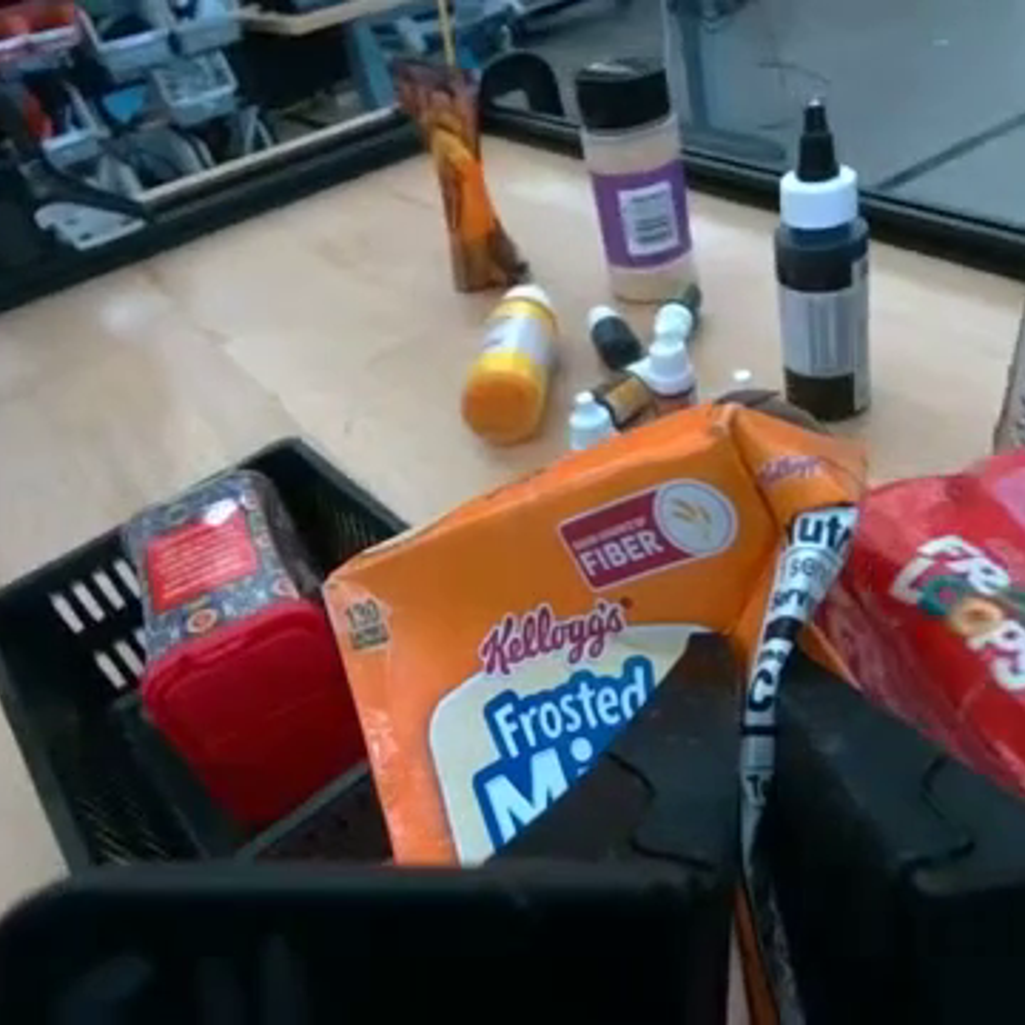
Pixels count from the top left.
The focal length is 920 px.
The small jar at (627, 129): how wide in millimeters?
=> Edge to edge, the small jar at (627, 129) spans 43 millimetres.
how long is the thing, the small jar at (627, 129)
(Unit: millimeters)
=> Measured end to end, the small jar at (627, 129) is approximately 113 millimetres.
